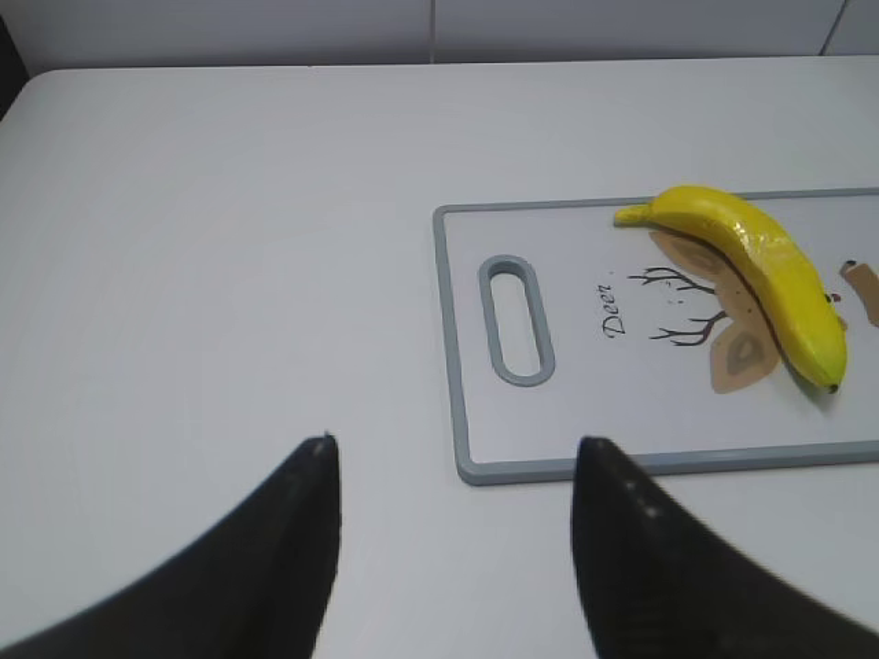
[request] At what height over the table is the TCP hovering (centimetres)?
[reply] 23.8
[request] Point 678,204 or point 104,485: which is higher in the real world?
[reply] point 678,204
